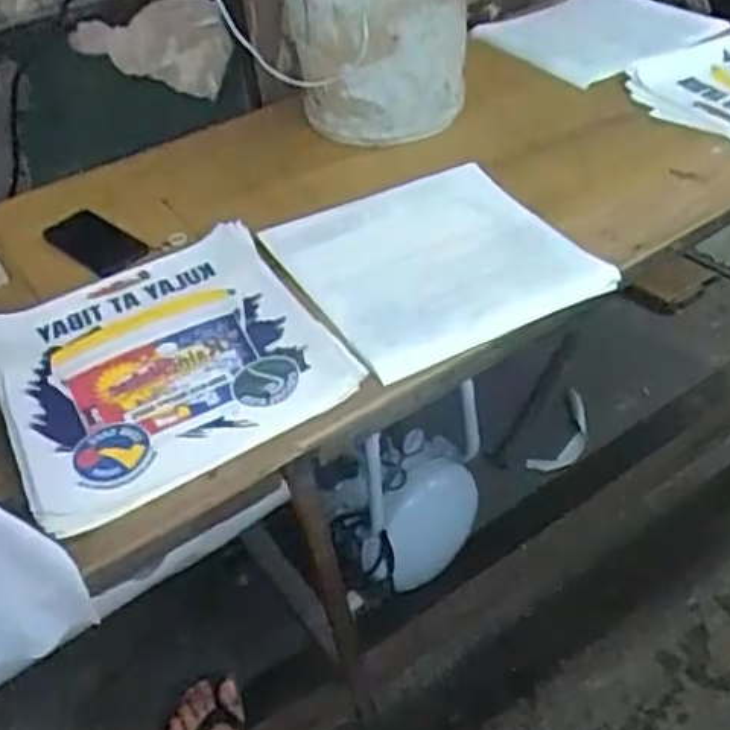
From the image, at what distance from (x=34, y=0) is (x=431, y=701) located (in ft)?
3.931

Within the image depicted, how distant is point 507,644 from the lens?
1400mm

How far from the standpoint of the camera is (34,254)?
1.266m

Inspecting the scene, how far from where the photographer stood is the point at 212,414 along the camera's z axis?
2.902ft

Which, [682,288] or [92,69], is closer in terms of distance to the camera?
[92,69]

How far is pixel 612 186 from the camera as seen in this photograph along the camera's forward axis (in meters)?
1.138

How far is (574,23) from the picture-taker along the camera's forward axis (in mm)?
1455

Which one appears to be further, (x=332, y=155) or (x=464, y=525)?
(x=464, y=525)

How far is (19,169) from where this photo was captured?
135.5 centimetres

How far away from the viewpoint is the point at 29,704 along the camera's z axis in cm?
152.0

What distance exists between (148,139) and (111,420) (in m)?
0.736

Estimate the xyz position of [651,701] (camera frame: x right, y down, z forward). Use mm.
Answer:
(448, 523, 1382)

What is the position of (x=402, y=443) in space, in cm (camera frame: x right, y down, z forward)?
(5.8, 12.0, 134.9)

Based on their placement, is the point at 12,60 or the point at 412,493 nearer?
the point at 12,60

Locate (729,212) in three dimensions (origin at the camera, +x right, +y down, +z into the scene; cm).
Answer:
(47.1, -19.8, 108.8)

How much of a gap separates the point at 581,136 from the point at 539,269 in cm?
40.1

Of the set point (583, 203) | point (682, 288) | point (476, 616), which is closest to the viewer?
point (583, 203)

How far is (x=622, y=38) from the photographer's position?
1425 millimetres

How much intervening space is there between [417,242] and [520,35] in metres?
0.620

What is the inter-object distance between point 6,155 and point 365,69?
58.6cm

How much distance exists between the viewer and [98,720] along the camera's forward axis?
1.530 m

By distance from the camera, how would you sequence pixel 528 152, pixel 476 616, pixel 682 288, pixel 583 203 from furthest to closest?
pixel 682 288, pixel 476 616, pixel 528 152, pixel 583 203

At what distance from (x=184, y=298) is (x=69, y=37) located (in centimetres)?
46.3
